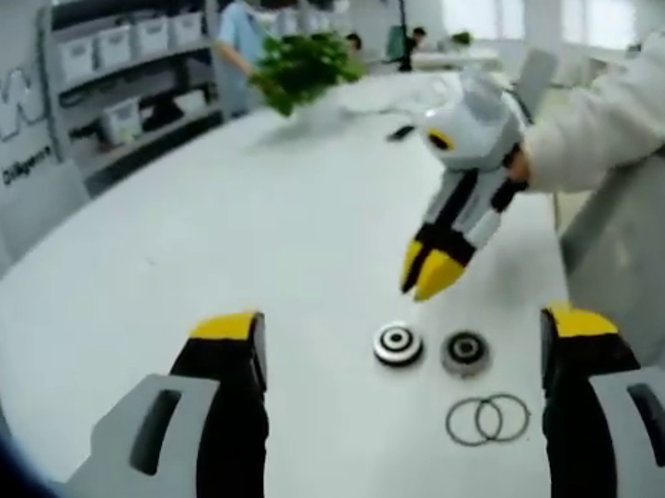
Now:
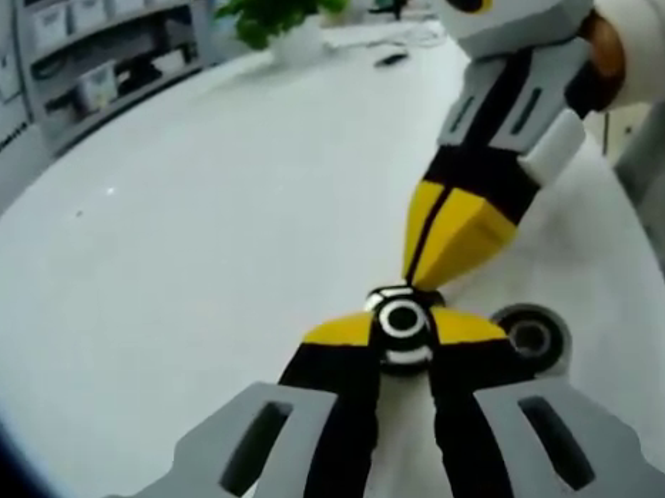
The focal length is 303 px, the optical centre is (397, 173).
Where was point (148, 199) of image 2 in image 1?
[217, 255]
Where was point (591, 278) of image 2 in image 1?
[516, 317]
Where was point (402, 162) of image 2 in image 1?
[405, 237]
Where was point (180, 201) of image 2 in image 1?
[246, 259]
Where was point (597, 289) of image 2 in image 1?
[518, 324]
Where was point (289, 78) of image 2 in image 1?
[314, 146]
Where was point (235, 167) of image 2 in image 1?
[286, 234]
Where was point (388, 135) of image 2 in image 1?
[396, 214]
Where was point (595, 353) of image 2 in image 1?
[509, 360]
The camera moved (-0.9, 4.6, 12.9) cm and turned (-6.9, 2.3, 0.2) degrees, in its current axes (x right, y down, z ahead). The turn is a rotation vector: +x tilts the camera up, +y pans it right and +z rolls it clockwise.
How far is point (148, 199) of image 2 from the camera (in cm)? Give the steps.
Same point in image 1: (217, 255)
Lens distortion: too large to triangulate
Estimated depth: about 24.4 cm
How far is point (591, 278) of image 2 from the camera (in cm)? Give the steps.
Same point in image 1: (516, 317)
Lens distortion: too large to triangulate
Estimated depth: about 14.4 cm
